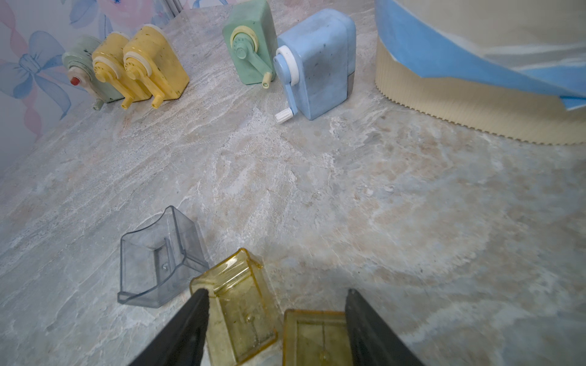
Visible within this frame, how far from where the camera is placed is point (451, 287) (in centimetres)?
13.9

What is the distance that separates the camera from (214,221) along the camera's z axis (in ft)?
0.691

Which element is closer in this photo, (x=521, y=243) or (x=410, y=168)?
(x=521, y=243)

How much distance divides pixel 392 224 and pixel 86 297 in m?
0.294

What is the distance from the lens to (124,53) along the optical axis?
0.291 meters

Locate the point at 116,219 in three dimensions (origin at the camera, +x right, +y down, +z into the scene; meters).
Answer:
(-0.195, 0.040, 0.245)

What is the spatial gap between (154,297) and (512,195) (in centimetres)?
28.8

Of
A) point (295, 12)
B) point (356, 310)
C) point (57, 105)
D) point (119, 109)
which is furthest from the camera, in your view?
point (57, 105)

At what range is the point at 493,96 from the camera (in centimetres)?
16.3

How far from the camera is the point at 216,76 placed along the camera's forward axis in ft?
1.186

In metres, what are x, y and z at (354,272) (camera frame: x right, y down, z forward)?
(0.057, 0.064, 0.157)

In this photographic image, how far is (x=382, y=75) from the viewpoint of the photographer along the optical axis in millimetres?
226

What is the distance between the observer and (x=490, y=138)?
0.185 metres

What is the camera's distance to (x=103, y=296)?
199 millimetres

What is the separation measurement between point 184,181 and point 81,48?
0.314m

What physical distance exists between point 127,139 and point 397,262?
39.3 cm

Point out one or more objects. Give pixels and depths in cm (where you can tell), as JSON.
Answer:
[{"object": "yellow tray", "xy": [237, 304], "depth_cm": 16.5}, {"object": "clear grey tray", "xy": [159, 260]}]

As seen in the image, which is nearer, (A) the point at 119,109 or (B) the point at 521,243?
(B) the point at 521,243
